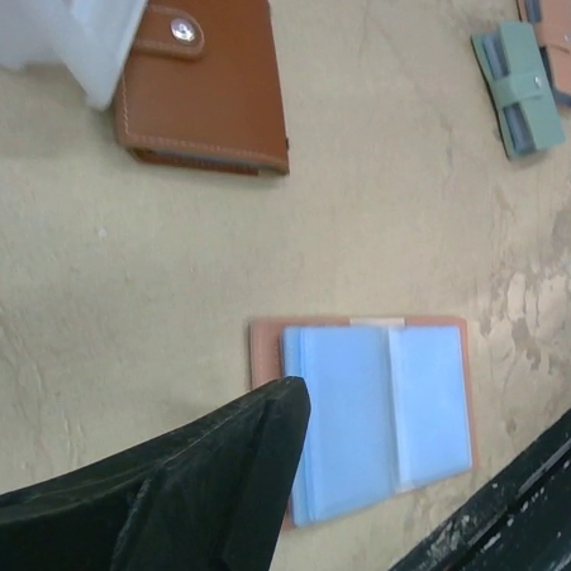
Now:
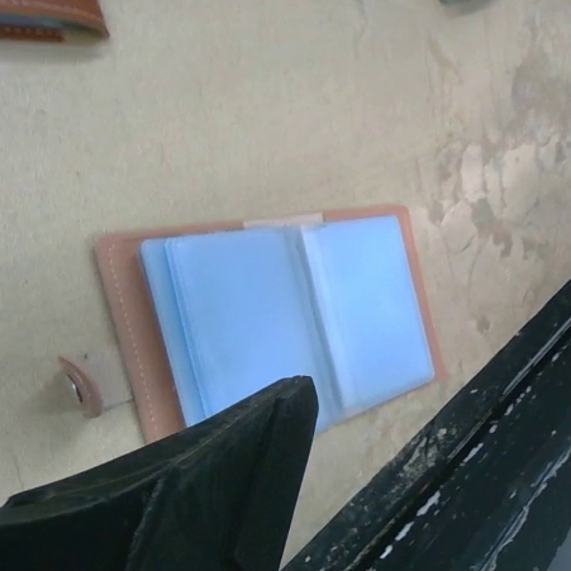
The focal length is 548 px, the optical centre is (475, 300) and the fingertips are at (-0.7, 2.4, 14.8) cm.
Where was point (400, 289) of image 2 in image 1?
[454, 387]
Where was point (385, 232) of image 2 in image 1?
[449, 338]
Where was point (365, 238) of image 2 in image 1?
[433, 341]
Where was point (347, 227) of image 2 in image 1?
[422, 331]
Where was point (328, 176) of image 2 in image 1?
[411, 289]
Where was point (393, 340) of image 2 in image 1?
[443, 430]
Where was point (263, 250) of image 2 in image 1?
[362, 343]
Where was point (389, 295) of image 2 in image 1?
[445, 392]
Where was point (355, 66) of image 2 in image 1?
[440, 204]
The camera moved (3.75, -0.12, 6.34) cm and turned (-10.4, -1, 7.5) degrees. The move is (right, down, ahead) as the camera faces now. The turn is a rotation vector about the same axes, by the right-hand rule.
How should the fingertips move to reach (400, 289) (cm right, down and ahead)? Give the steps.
In image 1: (454, 387)
Lens distortion: small
Corrected for the turn = (454, 387) rotated by (10.4, 1, -7.5) degrees = (469, 288)
Disparity in x = 469 − 400 = 69 px
Pixels from centre = 469 − 475 = -6 px
Depth = (focal length × move right − pixels from centre × move ahead) / disparity = (548 × 3.75 − (-6) × 6.34) / 69 = (2055 − (-38.04)) / 69 = 2093.04 / 69 = 30.3 cm
Right of the camera = (x − centre x) × depth / focal length = (400 − 475) × 30.3 / 548 = -4.1 cm
Down from the camera = (y − centre y) × depth / focal length = (289 − 300) × 30.3 / 548 = -0.6 cm
From the fingertips = (right, down, depth) − fingertips = (-4.1, -0.6, 30.3) − (-0.7, 2.4, 14.8) = (-3.4, -3.0, 15.5) cm
Between the fingers? no
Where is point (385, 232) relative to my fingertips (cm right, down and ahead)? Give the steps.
In image 1: (449, 338)
Lens distortion: small
Corrected for the turn = (449, 338) rotated by (10.4, 1, -7.5) degrees = (457, 241)
Disparity in x = 457 − 385 = 72 px
Pixels from centre = 457 − 475 = -18 px
Depth = (focal length × move right − pixels from centre × move ahead) / disparity = (548 × 3.75 − (-18) × 6.34) / 72 = (2055 − (-114.12)) / 72 = 2169.12 / 72 = 30.1 cm
Right of the camera = (x − centre x) × depth / focal length = (385 − 475) × 30.1 / 548 = -4.9 cm
Down from the camera = (y − centre y) × depth / focal length = (232 − 300) × 30.1 / 548 = -3.7 cm
From the fingertips = (right, down, depth) − fingertips = (-4.9, -3.7, 30.1) − (-0.7, 2.4, 14.8) = (-4.2, -6.1, 15.3) cm
Between the fingers? no
